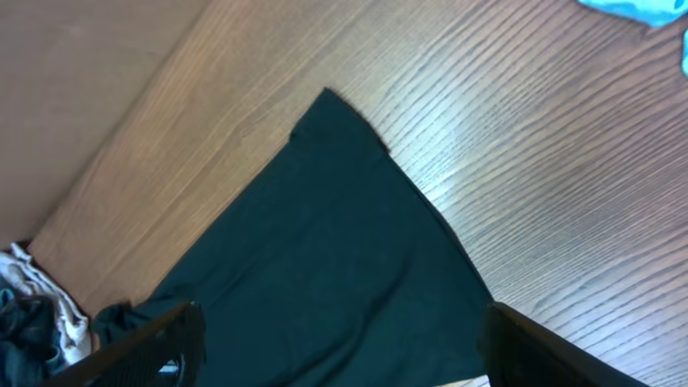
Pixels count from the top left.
Robot self-check: advance 0.12 m in gripper direction; still short of the cloth at (328, 275)?
A) Yes
B) No
Answer: A
If I wanted my jaws lined up with the cloth at (328, 275), how far would I slide sideways?
Answer: 0.018 m to the left.
